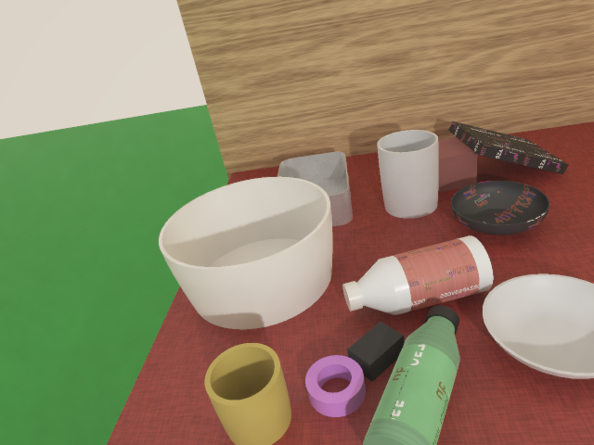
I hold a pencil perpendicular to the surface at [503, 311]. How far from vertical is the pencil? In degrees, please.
40°
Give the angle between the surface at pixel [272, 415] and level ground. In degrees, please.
88°
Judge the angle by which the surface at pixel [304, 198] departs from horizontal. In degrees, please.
85°
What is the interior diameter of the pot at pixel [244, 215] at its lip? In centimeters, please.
20.3cm
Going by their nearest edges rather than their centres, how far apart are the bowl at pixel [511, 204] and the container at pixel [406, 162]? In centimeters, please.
2.7cm
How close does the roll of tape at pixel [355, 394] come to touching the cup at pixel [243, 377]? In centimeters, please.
1.7cm
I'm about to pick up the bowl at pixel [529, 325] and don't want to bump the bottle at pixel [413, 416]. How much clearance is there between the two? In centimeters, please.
2.1cm
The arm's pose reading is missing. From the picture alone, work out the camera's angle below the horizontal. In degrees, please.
30°
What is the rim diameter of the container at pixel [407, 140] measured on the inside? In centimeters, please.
7.8cm
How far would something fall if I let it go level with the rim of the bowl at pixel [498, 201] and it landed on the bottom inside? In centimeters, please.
2.9cm
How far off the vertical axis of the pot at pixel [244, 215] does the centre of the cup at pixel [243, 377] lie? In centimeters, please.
21.1cm
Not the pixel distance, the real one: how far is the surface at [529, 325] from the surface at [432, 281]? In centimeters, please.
10.0cm
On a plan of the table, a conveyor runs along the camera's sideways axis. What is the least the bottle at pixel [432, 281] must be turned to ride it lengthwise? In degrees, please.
10°
